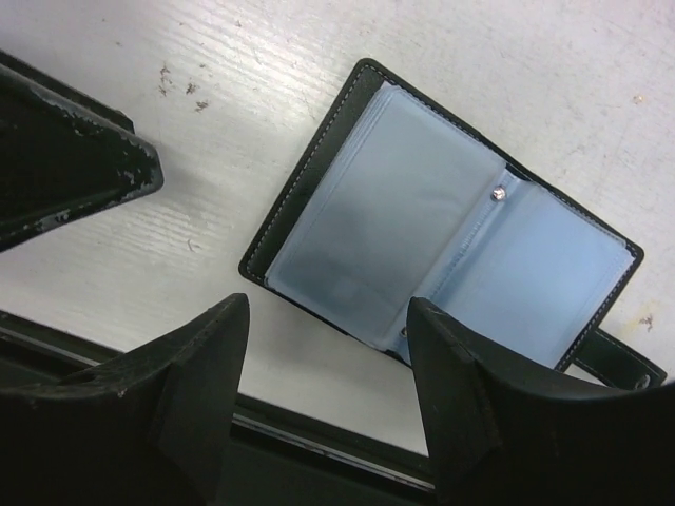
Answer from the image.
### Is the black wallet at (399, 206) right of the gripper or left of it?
right

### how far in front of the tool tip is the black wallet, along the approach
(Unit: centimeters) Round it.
5

